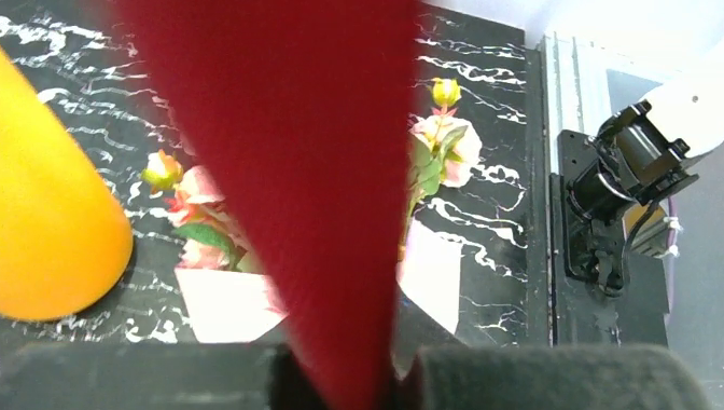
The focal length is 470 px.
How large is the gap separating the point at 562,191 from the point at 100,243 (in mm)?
466

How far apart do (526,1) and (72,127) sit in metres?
0.59

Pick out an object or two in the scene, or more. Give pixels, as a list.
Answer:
- dark red ribbon (280, 106)

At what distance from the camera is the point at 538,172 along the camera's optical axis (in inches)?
21.57

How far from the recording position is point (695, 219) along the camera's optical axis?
0.55m

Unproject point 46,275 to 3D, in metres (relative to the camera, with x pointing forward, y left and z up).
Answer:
(0.324, 0.219, -0.049)

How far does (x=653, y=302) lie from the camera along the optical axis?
48.0cm

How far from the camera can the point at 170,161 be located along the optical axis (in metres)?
0.38

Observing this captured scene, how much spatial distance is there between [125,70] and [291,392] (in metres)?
0.57

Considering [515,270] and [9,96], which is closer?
[9,96]

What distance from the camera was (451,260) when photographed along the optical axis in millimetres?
466

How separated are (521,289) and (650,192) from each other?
14.9 cm

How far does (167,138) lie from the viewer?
1.589 ft

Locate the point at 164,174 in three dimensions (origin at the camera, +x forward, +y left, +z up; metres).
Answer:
(0.375, 0.158, 0.025)

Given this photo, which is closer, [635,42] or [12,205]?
[12,205]

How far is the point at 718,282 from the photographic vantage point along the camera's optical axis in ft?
1.67

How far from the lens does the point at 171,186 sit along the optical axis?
38.2 cm

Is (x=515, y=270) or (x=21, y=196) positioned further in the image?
(x=515, y=270)
